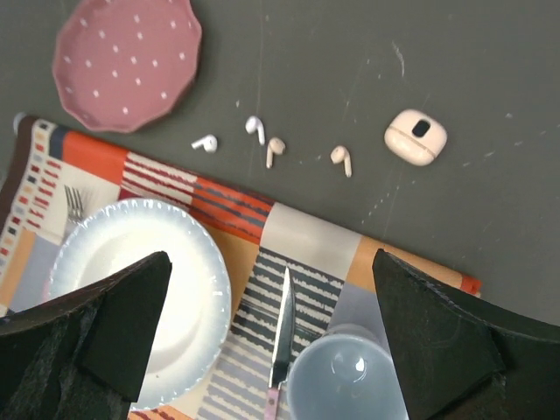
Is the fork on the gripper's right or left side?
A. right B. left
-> B
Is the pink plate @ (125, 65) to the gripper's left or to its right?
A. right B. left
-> B
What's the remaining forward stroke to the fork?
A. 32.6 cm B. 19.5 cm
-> B
